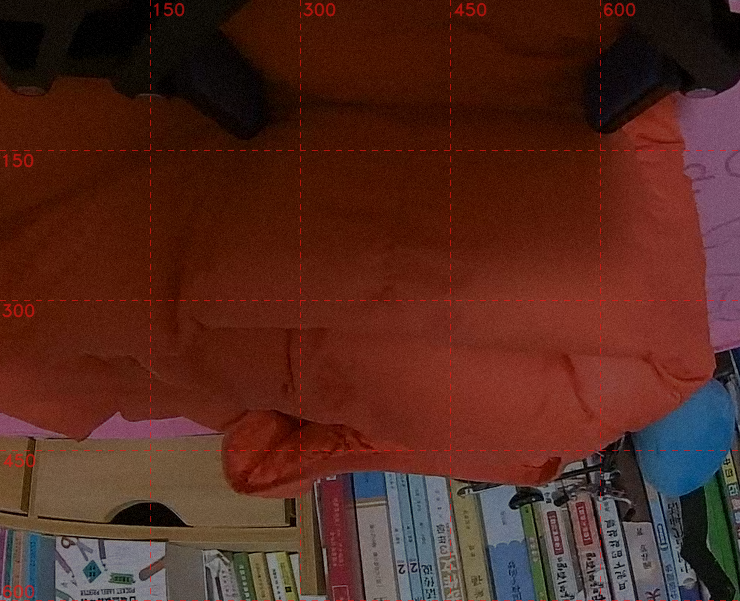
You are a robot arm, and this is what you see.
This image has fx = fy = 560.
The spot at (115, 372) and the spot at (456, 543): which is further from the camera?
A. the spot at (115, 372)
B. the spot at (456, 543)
B
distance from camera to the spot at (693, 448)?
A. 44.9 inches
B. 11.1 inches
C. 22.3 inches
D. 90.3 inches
B
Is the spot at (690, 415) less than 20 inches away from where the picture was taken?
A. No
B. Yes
B
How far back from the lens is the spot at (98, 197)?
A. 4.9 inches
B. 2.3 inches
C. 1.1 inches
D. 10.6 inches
A
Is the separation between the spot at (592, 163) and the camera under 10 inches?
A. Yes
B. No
A
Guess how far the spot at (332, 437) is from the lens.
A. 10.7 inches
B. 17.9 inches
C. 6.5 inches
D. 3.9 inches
A
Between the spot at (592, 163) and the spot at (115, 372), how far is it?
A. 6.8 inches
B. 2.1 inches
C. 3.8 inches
A
